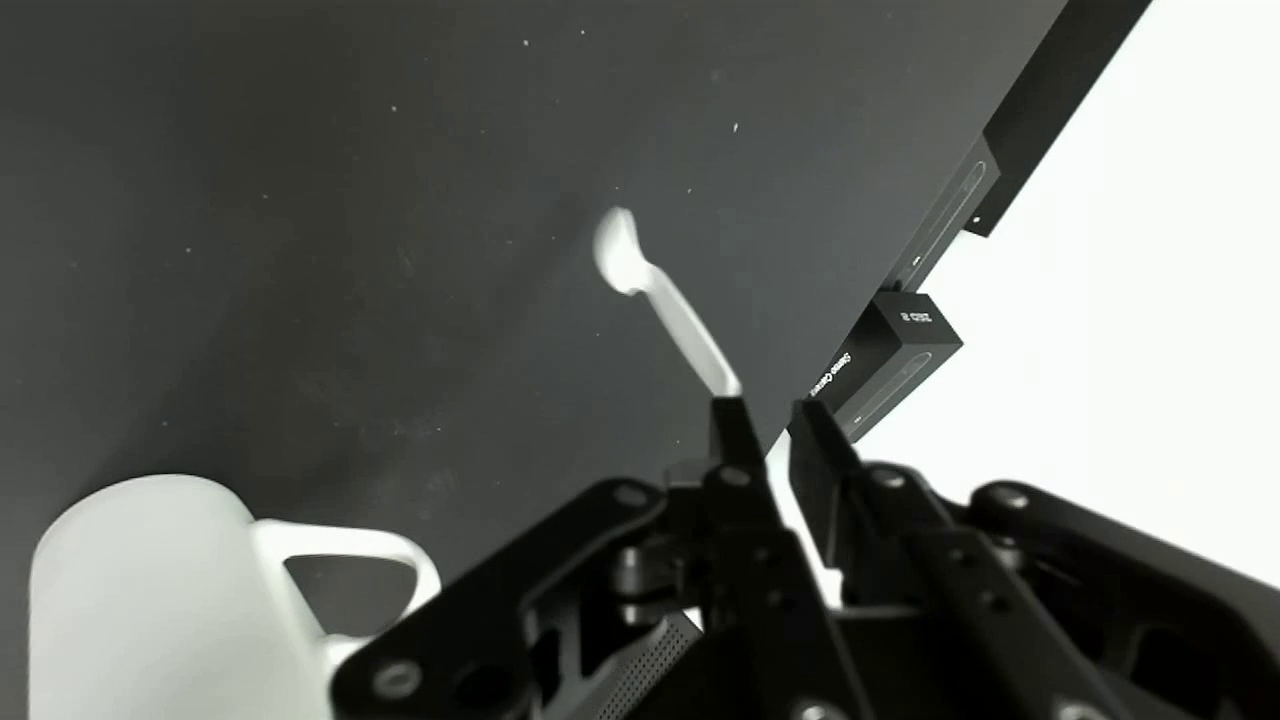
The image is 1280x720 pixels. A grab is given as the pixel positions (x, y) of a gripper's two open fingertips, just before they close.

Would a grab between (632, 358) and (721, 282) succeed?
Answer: Yes

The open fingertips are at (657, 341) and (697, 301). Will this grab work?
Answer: Yes

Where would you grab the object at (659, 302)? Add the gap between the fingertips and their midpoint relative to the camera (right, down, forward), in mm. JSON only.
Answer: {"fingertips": [[651, 344], [703, 295]], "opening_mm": 40, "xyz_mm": [18, -24, 395]}

